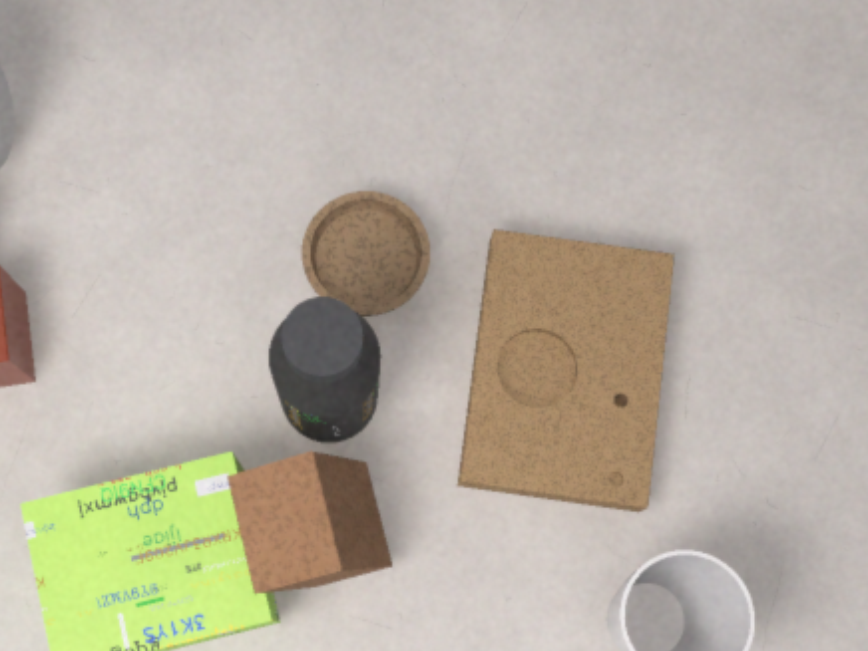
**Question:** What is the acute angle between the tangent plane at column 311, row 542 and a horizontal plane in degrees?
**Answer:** 18°.

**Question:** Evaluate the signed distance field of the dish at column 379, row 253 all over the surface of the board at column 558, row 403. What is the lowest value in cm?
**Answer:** 3 cm.

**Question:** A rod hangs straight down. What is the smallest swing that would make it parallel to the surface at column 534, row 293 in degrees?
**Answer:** 90°.

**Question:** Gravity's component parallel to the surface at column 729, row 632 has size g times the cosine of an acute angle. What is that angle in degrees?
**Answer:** 6°.

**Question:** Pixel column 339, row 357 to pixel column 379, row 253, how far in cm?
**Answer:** 13 cm.

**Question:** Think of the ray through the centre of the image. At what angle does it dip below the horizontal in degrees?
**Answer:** 75°.

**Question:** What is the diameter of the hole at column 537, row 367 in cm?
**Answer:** 4 cm.

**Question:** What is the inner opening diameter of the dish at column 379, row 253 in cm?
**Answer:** 5 cm.

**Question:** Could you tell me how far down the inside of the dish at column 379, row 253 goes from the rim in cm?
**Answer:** 1 cm.

